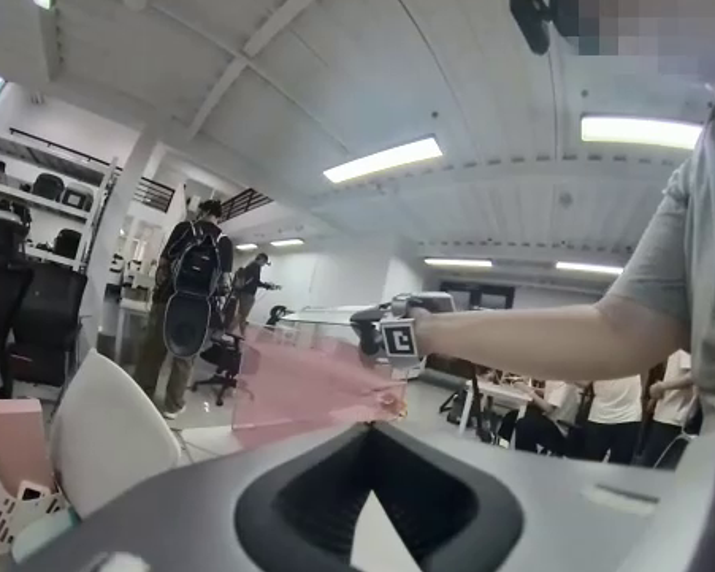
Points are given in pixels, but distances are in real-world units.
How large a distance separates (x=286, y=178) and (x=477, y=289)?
443.5 centimetres

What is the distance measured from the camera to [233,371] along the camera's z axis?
220.3 cm

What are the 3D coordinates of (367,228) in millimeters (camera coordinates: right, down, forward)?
(183, -1115, 4611)

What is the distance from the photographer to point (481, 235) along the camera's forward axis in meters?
3.65

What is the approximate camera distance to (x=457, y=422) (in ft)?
9.63

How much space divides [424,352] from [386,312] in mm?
108

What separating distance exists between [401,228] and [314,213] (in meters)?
1.57

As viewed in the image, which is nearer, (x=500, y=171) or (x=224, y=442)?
(x=224, y=442)

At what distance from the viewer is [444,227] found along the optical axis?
12.365 ft

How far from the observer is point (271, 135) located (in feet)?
8.16

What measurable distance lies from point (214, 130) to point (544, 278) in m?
6.01

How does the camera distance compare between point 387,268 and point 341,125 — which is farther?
point 387,268

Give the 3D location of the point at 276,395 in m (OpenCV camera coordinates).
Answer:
(-0.163, 0.216, 0.433)

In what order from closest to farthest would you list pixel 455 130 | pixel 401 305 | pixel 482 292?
pixel 401 305 < pixel 455 130 < pixel 482 292

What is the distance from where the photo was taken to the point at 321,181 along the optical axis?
130.24 inches

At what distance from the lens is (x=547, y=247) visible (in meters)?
3.29

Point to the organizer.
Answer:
(300, 379)

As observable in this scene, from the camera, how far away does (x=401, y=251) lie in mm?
4434
